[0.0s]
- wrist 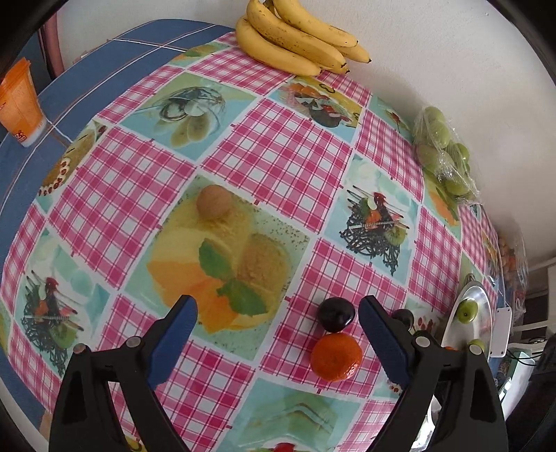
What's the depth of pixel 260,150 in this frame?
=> about 19.6 centimeters
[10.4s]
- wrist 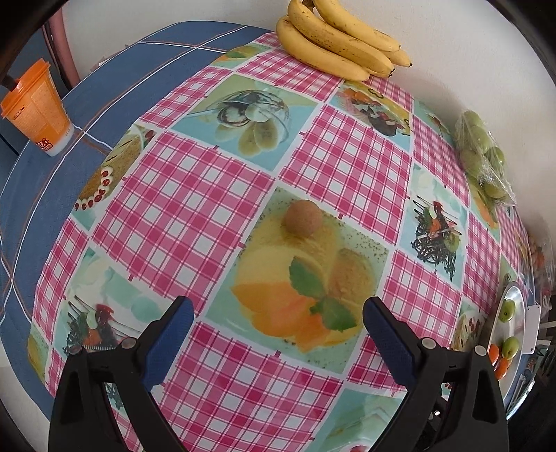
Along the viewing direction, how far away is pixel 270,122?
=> about 19.1 centimeters
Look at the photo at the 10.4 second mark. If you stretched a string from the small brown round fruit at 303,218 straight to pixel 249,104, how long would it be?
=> about 14.4 centimeters
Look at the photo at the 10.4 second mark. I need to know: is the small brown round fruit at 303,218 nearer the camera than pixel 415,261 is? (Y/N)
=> Y
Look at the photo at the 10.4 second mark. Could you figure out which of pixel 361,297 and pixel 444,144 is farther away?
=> pixel 444,144
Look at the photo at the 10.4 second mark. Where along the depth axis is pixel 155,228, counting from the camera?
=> about 14.7 centimeters
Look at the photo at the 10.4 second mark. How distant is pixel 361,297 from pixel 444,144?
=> about 31.0 centimeters
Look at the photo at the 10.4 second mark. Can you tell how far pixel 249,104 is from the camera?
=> about 19.4 centimeters
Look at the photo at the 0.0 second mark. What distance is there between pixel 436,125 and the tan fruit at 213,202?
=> about 33.6 centimeters
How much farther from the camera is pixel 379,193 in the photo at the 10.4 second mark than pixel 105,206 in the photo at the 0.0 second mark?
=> 4.6 centimeters
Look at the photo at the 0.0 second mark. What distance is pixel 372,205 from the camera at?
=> about 21.7 centimeters
